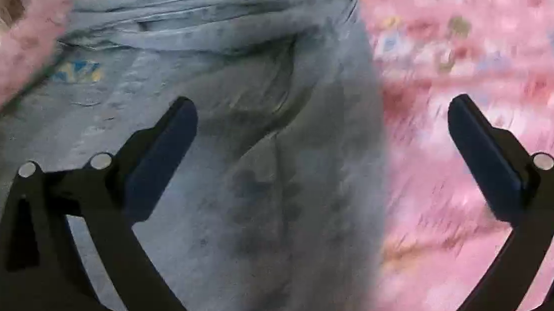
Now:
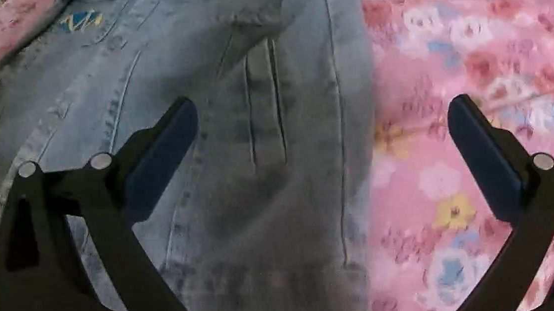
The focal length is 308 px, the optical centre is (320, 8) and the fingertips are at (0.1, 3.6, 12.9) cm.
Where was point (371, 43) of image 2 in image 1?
[387, 142]
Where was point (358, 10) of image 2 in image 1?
[376, 91]
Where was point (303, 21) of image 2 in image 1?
[314, 109]
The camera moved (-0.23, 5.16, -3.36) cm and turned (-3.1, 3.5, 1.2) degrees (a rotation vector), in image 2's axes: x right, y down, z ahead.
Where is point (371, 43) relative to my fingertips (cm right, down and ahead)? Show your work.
Match in image 1: (387, 142)
Lens distortion: too large to triangulate
Estimated depth: about 22.6 cm
Right of the camera = (x - centre x) * depth / focal length = (371 - 320) * 22.6 / 308 = 3.7 cm
Down from the camera = (y - centre y) * depth / focal length = (43 - 8) * 22.6 / 308 = 2.6 cm
Offset = (right, down, depth) - fingertips = (3.7, 2.6, 22.6) - (0.1, 3.6, 12.9) = (3.6, -1.0, 9.7) cm
Between the fingers? no
